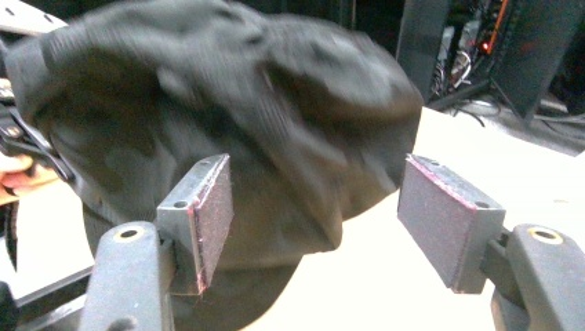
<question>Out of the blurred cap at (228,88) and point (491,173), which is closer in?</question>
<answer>The blurred cap at (228,88).</answer>
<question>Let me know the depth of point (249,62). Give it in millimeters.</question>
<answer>132 mm.</answer>
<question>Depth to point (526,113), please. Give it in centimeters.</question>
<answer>134 cm.</answer>
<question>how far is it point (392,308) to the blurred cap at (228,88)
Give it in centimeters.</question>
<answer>23 cm.</answer>
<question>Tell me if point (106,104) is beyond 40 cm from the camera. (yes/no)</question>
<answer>No.</answer>
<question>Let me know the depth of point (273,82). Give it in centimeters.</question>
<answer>13 cm.</answer>
